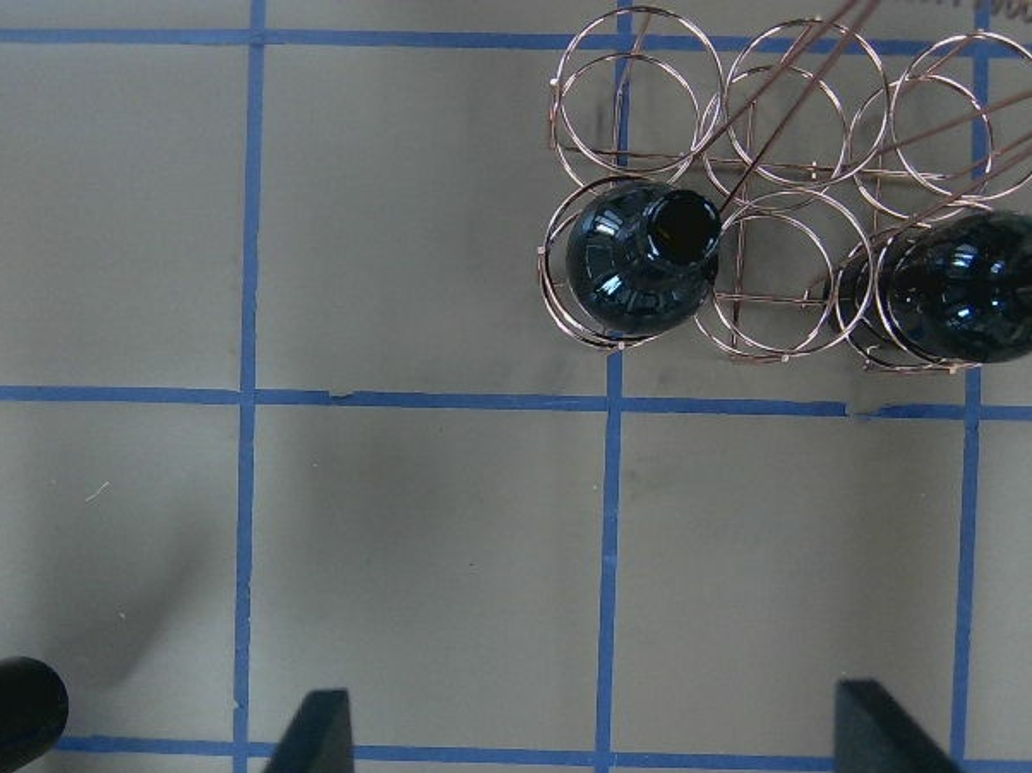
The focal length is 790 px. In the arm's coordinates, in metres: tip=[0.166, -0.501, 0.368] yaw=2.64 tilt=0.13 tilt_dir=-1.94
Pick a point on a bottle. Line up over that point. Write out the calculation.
Bottle: at (645, 240)
Going straight down, the gripper lands at: (558, 515)
Offset right in the image: about 0.028 m
Offset up in the image: about 0.121 m
Image right, in the arm's axes = (cos(yaw), sin(yaw)) = (cos(2.64), sin(2.64)) = (-0.877, 0.481)
Image up, in the arm's axes = (-sin(yaw), cos(yaw)) = (-0.481, -0.877)
Move = offset right * image right + offset up * image up = 0.028 * (-0.877, 0.481) + 0.121 * (-0.481, -0.877) = (-0.083, -0.093) m
New position = tip + move = (0.166, -0.501) + (-0.083, -0.093) = (0.083, -0.594) m
Distance to move = sqrt((-0.083)^2 + (-0.093)^2) = 0.125 m
Lined up before moving (within 0.02 m)? 0.125 >= 0.02, so no
